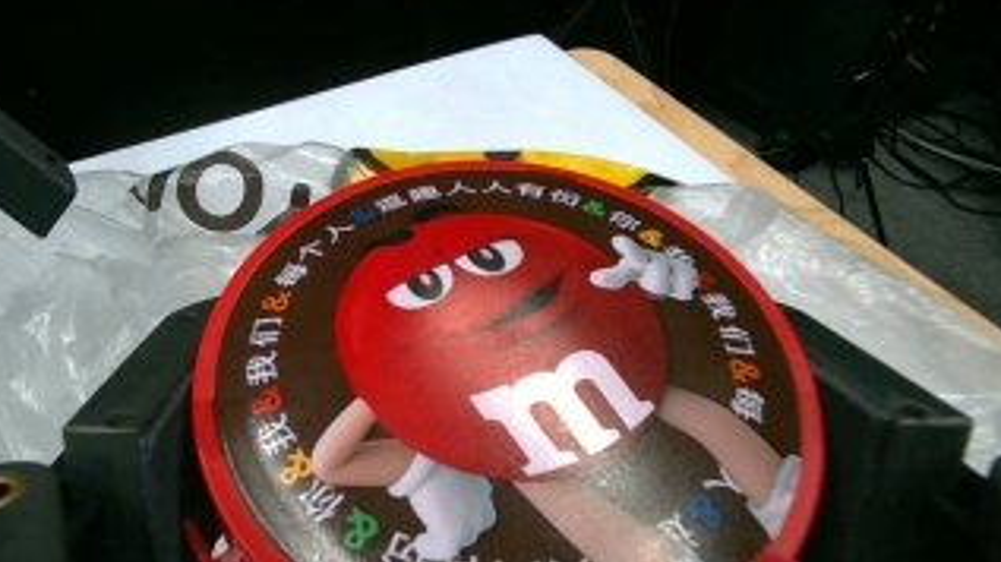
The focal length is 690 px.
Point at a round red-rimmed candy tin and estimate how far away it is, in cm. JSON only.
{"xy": [506, 412], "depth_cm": 6.5}
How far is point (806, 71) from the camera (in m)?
1.37
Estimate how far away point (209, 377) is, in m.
0.07
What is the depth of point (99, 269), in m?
0.23
